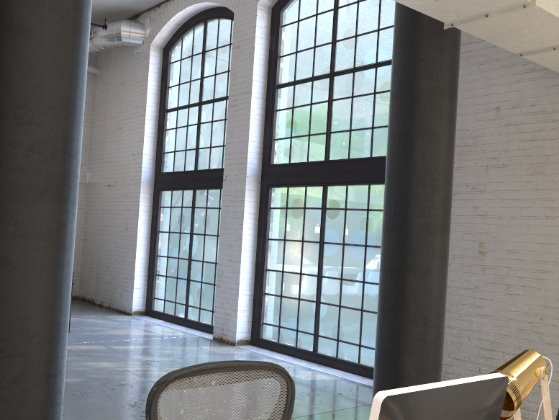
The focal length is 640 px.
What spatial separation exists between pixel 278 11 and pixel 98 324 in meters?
5.37

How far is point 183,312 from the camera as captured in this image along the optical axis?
10322 millimetres

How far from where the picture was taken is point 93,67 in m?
12.7

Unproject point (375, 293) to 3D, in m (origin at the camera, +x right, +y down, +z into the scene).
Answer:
(1.09, 0.95, 7.30)

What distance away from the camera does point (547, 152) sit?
18.2ft

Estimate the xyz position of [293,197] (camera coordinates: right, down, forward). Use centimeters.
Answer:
(19, -17, 849)

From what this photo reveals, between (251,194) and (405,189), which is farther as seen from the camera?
(251,194)

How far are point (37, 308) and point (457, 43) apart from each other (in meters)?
3.69

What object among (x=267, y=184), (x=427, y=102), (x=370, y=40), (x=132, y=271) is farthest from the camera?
(x=132, y=271)

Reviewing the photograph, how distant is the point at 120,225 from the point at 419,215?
7808 mm

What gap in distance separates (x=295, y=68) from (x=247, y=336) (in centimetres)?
372

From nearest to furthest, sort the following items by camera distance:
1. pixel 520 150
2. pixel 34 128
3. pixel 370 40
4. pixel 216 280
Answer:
pixel 34 128, pixel 520 150, pixel 370 40, pixel 216 280

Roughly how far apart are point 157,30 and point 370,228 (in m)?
5.84

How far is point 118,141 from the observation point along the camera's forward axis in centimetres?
1189

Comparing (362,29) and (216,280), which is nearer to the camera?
(362,29)

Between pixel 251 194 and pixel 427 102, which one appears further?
pixel 251 194

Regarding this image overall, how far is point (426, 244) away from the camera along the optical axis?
190 inches

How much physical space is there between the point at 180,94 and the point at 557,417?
337 inches

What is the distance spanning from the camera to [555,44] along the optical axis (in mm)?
4585

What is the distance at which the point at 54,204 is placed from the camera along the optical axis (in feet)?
9.69

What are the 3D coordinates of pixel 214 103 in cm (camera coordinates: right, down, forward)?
(-104, -168, 1010)

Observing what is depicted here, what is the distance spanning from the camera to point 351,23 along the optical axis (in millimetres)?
7915

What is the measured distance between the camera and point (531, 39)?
14.8ft
